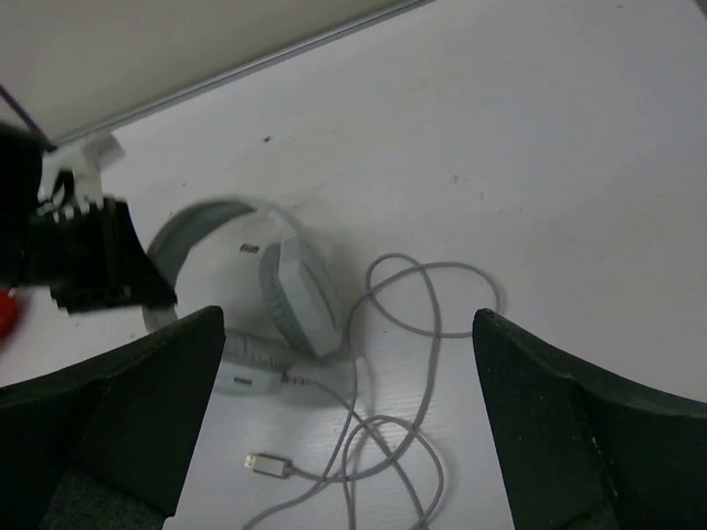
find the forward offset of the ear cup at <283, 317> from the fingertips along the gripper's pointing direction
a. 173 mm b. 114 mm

b.

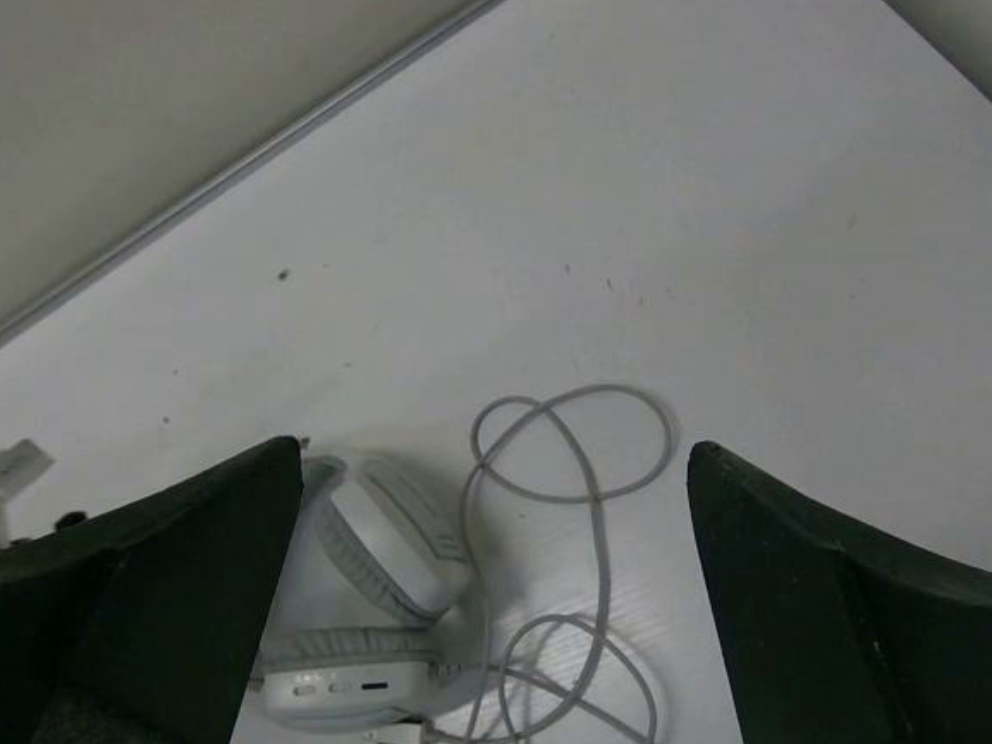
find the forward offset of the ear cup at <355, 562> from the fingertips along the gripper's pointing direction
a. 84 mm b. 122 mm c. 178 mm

a.

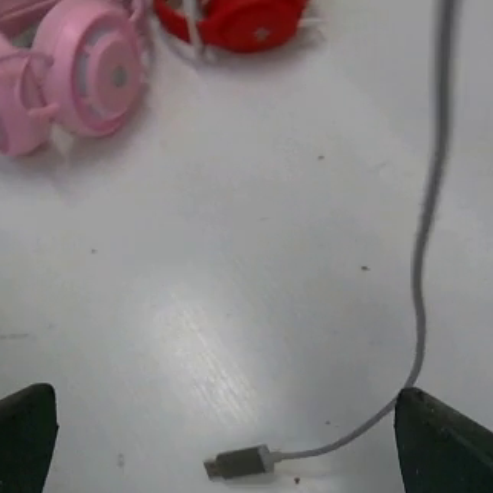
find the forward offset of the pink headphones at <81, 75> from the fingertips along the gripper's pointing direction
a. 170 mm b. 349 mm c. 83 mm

b.

